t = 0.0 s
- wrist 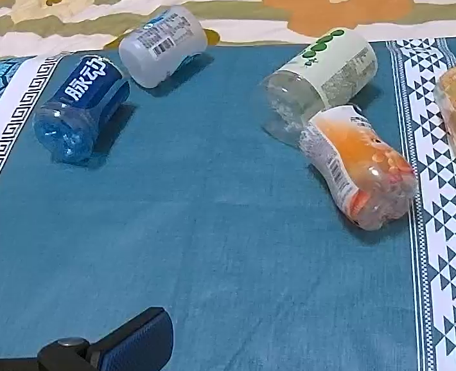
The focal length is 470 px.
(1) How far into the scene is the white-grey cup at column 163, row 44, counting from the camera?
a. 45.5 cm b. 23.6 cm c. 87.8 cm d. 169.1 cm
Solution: a.
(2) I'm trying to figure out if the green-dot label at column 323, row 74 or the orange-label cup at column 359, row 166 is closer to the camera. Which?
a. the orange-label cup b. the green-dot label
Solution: a.
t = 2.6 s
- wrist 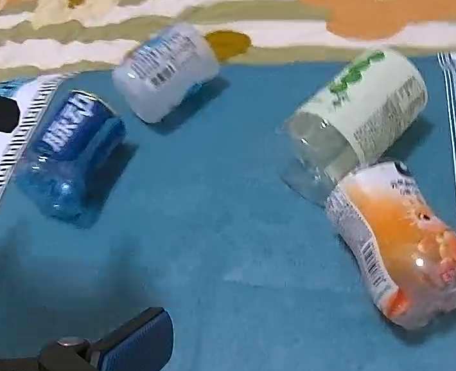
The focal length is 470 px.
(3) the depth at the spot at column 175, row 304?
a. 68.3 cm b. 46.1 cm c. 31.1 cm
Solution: c.
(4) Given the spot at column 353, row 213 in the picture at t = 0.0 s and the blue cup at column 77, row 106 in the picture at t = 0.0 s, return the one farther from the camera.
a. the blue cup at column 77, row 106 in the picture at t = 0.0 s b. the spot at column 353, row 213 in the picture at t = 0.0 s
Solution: a.
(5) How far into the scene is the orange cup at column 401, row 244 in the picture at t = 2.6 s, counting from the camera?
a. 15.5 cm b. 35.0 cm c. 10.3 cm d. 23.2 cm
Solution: d.
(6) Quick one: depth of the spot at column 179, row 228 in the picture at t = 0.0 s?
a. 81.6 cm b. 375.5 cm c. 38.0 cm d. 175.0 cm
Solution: c.
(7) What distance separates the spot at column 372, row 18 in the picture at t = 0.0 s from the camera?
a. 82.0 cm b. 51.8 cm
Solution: a.
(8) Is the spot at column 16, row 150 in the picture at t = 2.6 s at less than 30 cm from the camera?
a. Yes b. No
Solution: b.
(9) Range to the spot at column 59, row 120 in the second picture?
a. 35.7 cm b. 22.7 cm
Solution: a.
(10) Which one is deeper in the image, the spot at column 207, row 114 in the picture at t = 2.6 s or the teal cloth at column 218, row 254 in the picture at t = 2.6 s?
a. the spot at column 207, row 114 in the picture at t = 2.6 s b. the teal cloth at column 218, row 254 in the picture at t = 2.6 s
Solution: a.
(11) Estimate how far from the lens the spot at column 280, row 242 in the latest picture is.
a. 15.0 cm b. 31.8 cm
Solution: b.
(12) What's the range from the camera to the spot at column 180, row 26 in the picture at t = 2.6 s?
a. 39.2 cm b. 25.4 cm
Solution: a.
